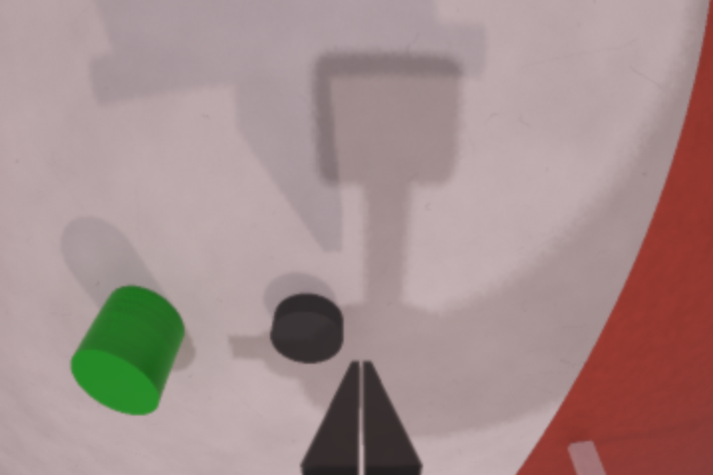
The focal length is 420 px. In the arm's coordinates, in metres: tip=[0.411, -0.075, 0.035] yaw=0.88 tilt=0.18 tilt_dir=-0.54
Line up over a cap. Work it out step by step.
Cap: pixel (306, 328)
Where the gripper would land: (359, 306)
Error right in the image ≈ -0.020 m
Error up in the image ≈ -0.001 m
Image right, in the arm's axes = (cos(yaw), sin(yaw)) = (cos(0.88), sin(0.88)) = (0.637, 0.771)
Image up, in the arm's axes = (-sin(yaw), cos(yaw)) = (-0.771, 0.637)
Move = error right · image right + error up · image up = -0.020 · (0.637, 0.771) + (-0.001) · (-0.771, 0.637) = (-0.012, -0.016) m
New position = tip + move = (0.411, -0.075) + (-0.012, -0.016) = (0.399, -0.091) m
Distance to move = √((-0.012)² + (-0.016)²) = 0.02000 m
Lined up already (within 0.02 m)? 0.02000 ≥ 0.02, so no
